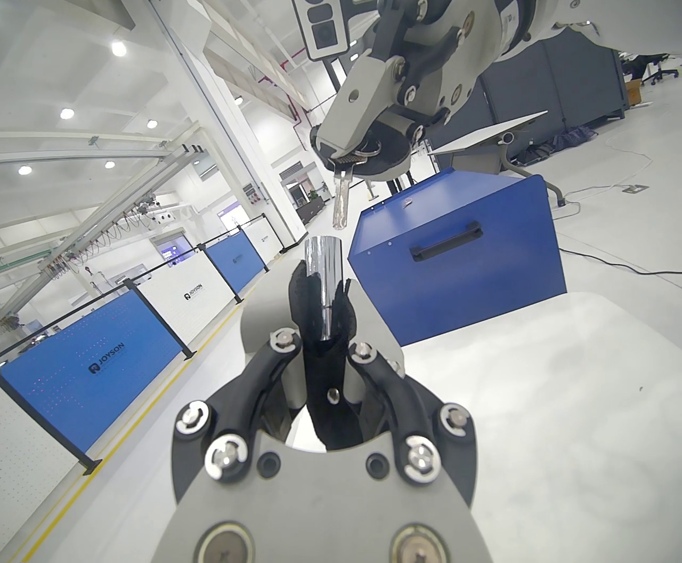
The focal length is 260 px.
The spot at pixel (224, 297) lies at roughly 418.9 centimeters from the camera.
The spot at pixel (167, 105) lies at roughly 540.7 centimeters from the camera.
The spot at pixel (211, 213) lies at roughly 691.9 centimeters from the camera.
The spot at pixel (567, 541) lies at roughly 20.1 centimeters from the camera.
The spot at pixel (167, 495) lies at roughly 132.6 centimeters from the camera.
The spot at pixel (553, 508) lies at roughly 22.9 centimeters from the camera.
